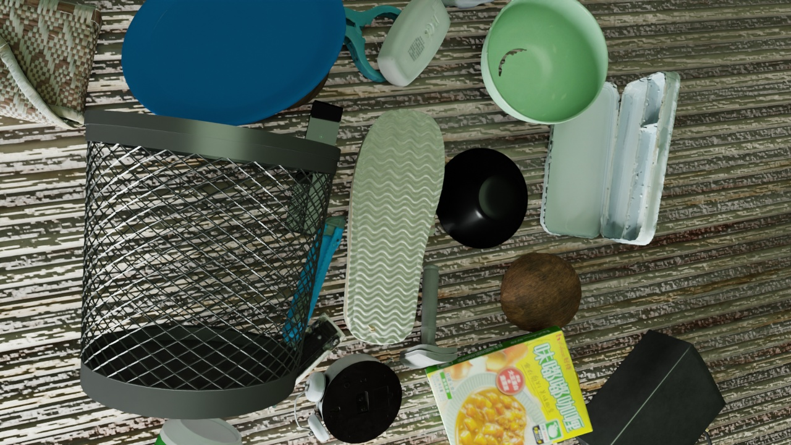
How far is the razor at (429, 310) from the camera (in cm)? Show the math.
Opposite edges: (426, 265), (448, 362)
Physical size parallel to the image plane ≈ 11.5 cm
Size in the image = sqrt((448 - 426)^2 + (362 - 265)^2) = 99 px
Focal length ≈ 570 px
Depth = focal length * physical size / size in the image = 570 * 11.5 / 99 = 66.2 cm
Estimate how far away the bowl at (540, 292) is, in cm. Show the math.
Opposite edges: (500, 292), (581, 292)
Physical size parallel to the image plane ≈ 10.2 cm
Size in the image = 581 - 500 = 81 px
Depth = focal length * physical size / size in the image = 570 * 10.2 / 81 = 71.8 cm
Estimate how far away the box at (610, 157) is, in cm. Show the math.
Opposite edges: (657, 72), (628, 244)
Physical size parallel to the image plane ≈ 21.0 cm
Size in the image = sqrt((657 - 628)^2 + (244 - 72)^2) = 174 px
Depth = focal length * physical size / size in the image = 570 * 21.0 / 174 = 68.8 cm
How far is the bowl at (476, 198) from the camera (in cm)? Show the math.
Opposite edges: (480, 147), (480, 248)
Physical size parallel to the image plane ≈ 12.0 cm
Size in the image = 248 - 147 = 101 px
Depth = focal length * physical size / size in the image = 570 * 12.0 / 101 = 67.7 cm
